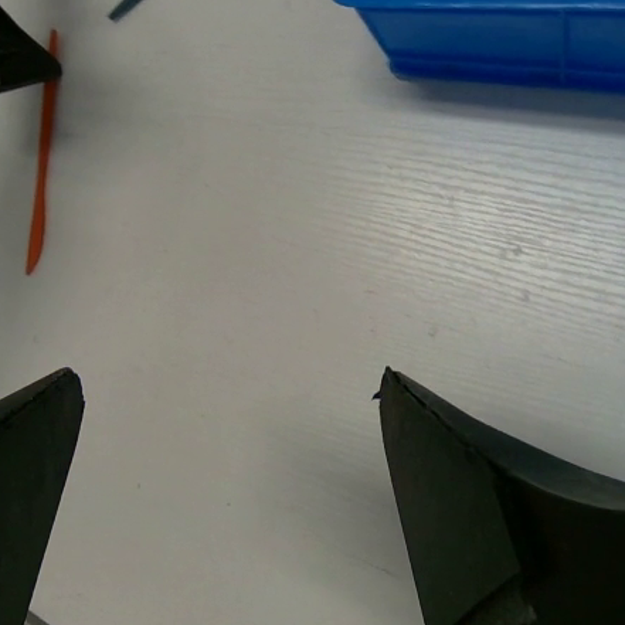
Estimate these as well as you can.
L/R offset from the jaws to the blue tray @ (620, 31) (inches; count right as positive) = 5.6
the thin orange utensil @ (50, 88) lateral side relative to the gripper = left
